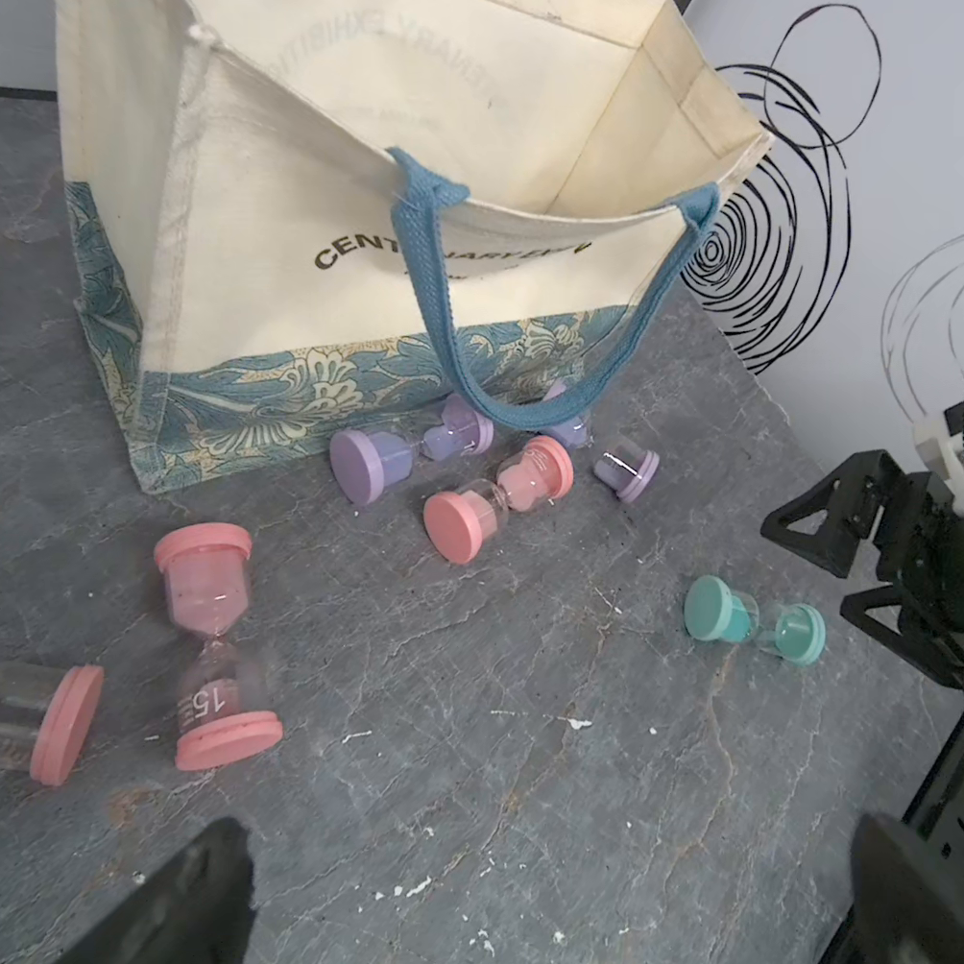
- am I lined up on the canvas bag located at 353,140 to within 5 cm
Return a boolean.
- False
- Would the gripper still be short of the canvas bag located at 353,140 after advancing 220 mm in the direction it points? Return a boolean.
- False
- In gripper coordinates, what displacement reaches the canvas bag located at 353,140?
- 6.5 cm left, 8.3 cm up, 17.8 cm forward
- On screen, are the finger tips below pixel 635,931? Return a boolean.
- False
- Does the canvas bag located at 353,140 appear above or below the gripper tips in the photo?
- Above
